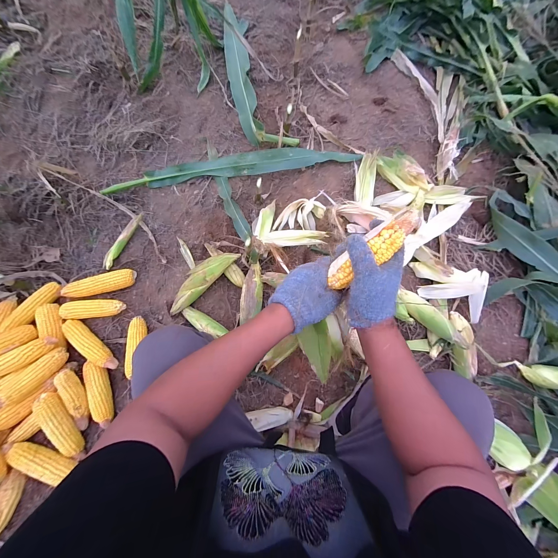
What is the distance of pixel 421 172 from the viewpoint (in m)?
0.953

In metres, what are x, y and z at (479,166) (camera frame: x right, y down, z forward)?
(0.880, -0.496, 1.046)

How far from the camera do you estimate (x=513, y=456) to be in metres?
0.713

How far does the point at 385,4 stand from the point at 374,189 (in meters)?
1.139

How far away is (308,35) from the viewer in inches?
49.28

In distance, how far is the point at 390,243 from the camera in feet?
1.042

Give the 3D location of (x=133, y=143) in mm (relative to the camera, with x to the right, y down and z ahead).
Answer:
(-585, -546, 960)

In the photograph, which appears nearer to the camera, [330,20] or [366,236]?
[366,236]

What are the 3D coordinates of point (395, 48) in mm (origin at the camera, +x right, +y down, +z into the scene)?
(587, -1157, 1198)

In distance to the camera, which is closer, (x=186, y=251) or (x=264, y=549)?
(x=264, y=549)

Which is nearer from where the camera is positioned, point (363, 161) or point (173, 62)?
point (363, 161)

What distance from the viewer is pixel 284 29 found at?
122.9 cm

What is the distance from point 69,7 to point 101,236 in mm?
1229

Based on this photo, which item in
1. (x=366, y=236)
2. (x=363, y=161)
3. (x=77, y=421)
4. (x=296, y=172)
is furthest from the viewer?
(x=296, y=172)

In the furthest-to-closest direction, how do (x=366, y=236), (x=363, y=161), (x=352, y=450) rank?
(x=363, y=161) → (x=352, y=450) → (x=366, y=236)

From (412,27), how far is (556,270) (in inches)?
53.16

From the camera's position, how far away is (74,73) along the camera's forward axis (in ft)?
3.286

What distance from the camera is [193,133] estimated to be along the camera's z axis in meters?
0.983

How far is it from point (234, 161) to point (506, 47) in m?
1.422

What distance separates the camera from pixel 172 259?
0.846 m

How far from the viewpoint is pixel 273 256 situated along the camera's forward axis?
0.840 meters

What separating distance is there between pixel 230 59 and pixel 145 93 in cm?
40.9

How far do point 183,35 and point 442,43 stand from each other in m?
1.313
